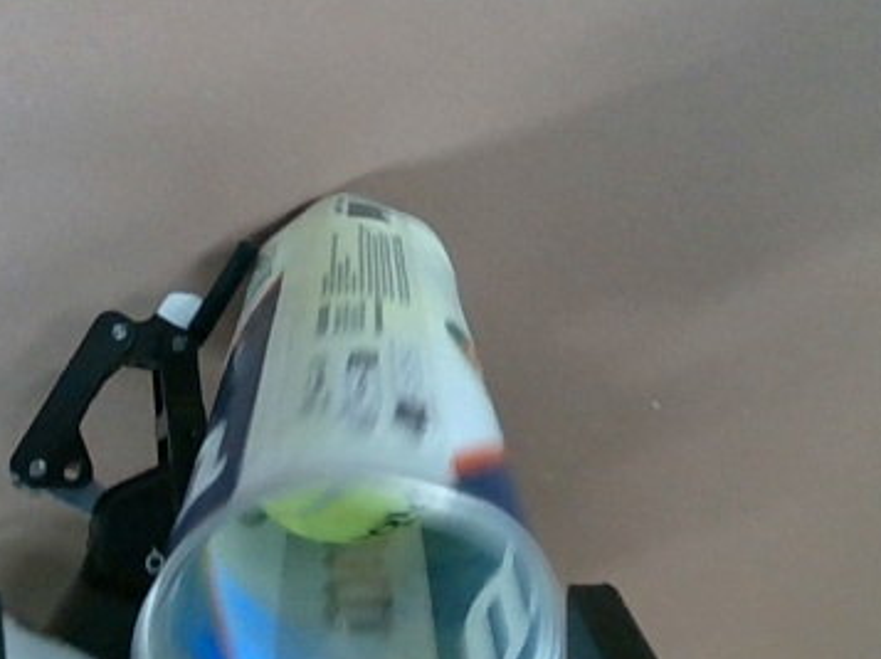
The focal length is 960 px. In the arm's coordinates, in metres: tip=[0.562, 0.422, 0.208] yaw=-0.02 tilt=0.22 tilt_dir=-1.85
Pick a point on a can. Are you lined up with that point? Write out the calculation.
Can: pixel (349, 640)
Spot straight below the gripper: (305, 500)
Error right in the picture ≈ 0.009 m
Error up in the picture ≈ -0.031 m
Picture right, in the arm's axes = (cos(yaw), sin(yaw)) = (cos(-0.02), sin(-0.02)) = (1.000, -0.020)
Picture up, in the arm's axes = (-sin(yaw), cos(yaw)) = (0.020, 1.000)
Move = error right × picture right + error up × picture up = 0.009 × (1.000, -0.020) + (-0.031) × (0.020, 1.000) = (0.008, -0.031) m
Goal = tip + move = (0.562, 0.422) + (0.008, -0.031) = (0.570, 0.391) m
Distance to move = √(0.008² + (-0.031)²) = 0.032 m
Lined up (within 0.02 m)? 0.032 ≥ 0.02, so no
